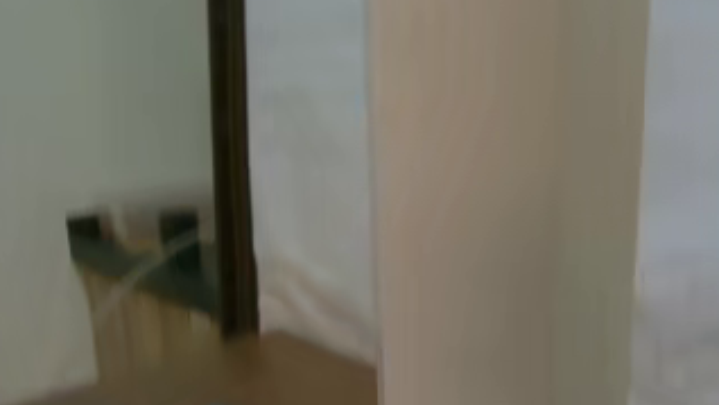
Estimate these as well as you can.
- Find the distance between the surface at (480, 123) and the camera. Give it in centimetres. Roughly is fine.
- Its depth is about 6 centimetres.
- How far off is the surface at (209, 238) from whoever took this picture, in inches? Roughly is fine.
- Looks like 54 inches.
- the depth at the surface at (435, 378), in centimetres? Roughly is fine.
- It's 7 centimetres away.
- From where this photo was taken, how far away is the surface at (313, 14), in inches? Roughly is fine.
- About 34 inches.
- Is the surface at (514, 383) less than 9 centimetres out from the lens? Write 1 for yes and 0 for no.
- 1
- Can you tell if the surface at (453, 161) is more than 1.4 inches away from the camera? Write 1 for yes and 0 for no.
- 1
